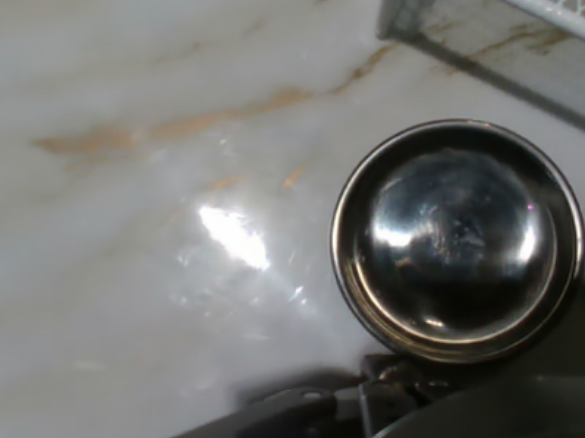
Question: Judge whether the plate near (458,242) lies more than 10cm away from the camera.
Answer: Yep.

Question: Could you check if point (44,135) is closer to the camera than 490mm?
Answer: Yep.

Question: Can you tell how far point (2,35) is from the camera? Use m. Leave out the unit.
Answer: 0.232

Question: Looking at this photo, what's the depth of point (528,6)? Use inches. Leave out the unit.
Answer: 6.4

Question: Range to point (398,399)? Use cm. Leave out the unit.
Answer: 13.0

